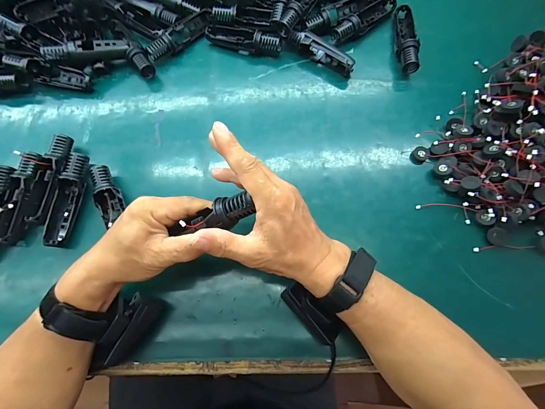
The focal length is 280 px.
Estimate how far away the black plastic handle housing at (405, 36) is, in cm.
42.5
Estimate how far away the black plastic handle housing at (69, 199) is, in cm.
36.2
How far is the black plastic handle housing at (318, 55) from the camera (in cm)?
42.2
